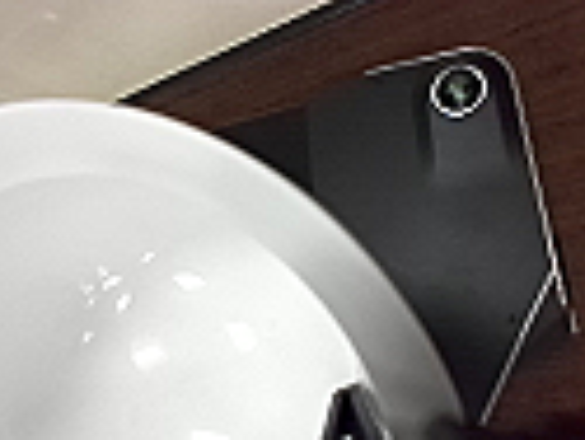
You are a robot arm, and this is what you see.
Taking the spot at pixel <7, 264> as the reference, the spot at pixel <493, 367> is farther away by 17 cm.
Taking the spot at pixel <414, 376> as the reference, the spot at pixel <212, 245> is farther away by 5 cm.
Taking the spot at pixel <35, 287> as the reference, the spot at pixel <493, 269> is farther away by 20 cm.
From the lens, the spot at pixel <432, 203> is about 41 cm away.
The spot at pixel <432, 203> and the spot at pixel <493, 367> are 16 cm apart.
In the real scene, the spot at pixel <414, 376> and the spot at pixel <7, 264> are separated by 16 cm, point to point.
